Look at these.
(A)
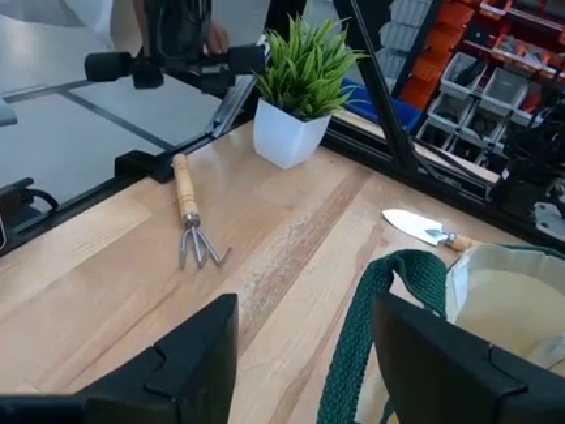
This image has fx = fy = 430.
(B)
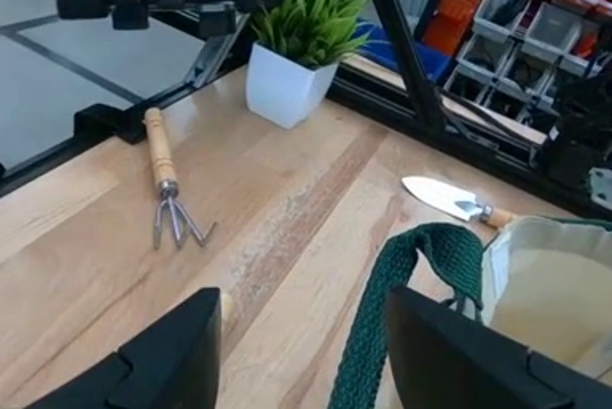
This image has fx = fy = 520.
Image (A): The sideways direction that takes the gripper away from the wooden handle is right.
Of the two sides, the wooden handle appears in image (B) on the left.
